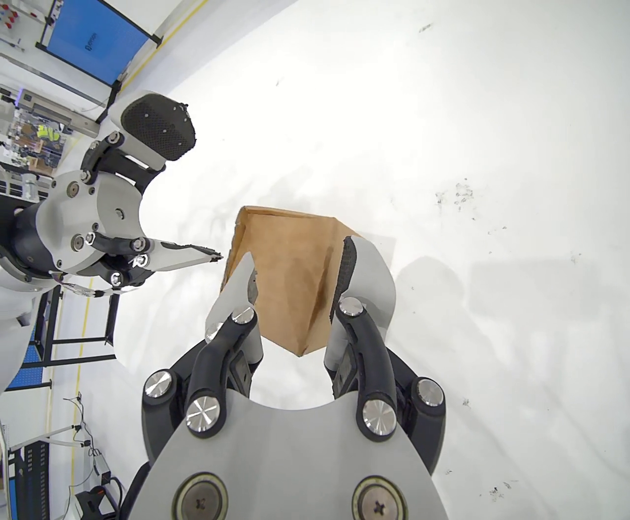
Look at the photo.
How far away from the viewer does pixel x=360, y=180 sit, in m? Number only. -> 0.212
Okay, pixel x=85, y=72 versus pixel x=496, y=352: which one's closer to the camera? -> pixel x=496, y=352
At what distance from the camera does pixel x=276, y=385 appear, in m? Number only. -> 0.231
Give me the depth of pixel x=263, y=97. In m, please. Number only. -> 0.310
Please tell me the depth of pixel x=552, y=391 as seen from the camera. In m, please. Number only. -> 0.123
